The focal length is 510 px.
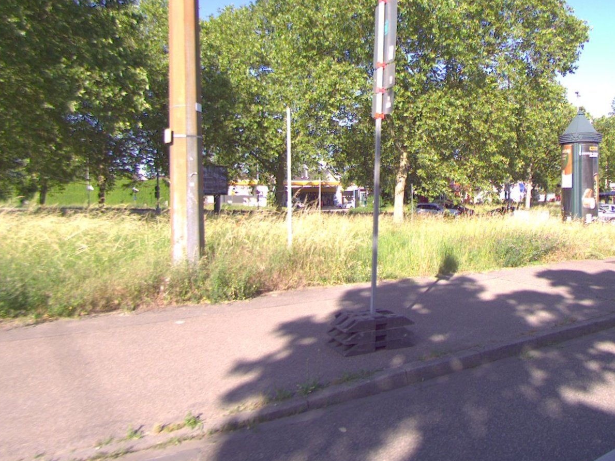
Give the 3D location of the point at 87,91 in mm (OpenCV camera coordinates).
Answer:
(-7765, -4788, 19146)

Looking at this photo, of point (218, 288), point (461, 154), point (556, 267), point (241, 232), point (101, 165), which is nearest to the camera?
point (218, 288)

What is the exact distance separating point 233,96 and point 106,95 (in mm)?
10068

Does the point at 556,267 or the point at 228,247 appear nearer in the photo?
the point at 228,247

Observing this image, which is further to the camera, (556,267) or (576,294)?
(556,267)

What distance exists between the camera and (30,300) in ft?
21.3

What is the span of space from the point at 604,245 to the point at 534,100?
1633 centimetres

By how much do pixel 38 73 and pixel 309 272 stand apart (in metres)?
12.2

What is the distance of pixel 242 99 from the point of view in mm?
31446

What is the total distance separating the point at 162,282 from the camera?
23.8ft

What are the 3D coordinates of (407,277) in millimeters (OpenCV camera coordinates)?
(1823, 821, 9179)

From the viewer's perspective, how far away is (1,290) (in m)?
6.20

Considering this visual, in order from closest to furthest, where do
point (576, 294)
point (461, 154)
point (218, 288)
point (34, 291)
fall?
1. point (34, 291)
2. point (218, 288)
3. point (576, 294)
4. point (461, 154)

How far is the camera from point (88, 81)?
16.9 metres

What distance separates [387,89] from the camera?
16.9ft

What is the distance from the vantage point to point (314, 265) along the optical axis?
8818mm

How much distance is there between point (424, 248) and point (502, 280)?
6.92ft

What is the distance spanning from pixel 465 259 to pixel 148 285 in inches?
260

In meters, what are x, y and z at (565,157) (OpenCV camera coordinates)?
(10.64, -2.90, 20.05)

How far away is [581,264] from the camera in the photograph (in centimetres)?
1092

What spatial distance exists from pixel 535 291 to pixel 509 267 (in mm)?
2503

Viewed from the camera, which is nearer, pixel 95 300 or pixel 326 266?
pixel 95 300

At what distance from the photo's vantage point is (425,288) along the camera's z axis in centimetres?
814
